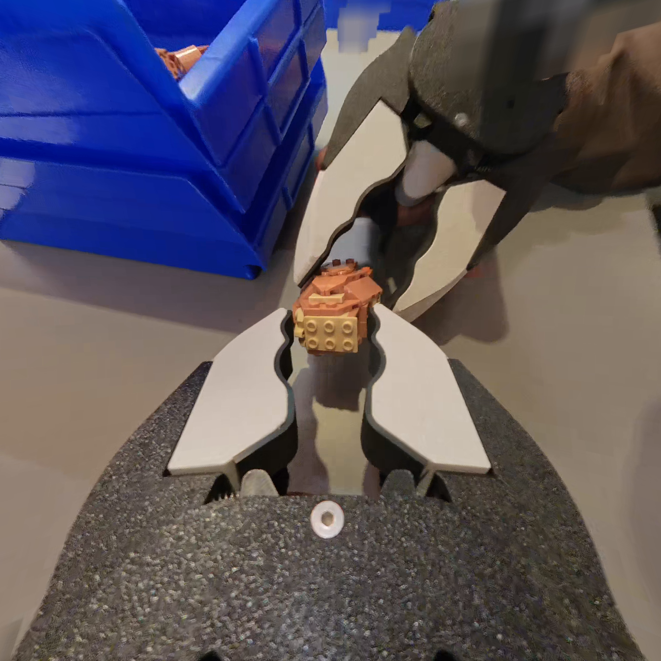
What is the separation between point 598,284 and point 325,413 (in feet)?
0.734

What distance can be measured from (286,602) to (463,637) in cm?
2.5

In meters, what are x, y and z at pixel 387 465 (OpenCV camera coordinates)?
(0.015, 0.035, 0.072)

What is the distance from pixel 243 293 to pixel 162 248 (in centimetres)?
6.5

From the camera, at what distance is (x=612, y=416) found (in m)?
0.169

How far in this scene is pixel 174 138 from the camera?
11.6cm

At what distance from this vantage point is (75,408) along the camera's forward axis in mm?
191

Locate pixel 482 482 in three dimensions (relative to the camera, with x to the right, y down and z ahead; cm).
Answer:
(3.2, 3.2, 5.9)

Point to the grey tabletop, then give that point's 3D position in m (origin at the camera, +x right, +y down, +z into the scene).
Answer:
(107, 357), at (-0.165, 0.020, 0.205)

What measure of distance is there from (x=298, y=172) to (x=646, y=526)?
0.311m

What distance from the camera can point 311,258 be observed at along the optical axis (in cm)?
13.8

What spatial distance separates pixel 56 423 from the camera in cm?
18.7

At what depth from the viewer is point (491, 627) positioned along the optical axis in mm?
38

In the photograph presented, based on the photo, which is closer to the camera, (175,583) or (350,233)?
(175,583)

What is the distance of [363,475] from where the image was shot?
164 mm

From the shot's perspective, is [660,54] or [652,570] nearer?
[652,570]

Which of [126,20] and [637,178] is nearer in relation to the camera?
[126,20]

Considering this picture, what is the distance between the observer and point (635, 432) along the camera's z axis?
16.4 cm
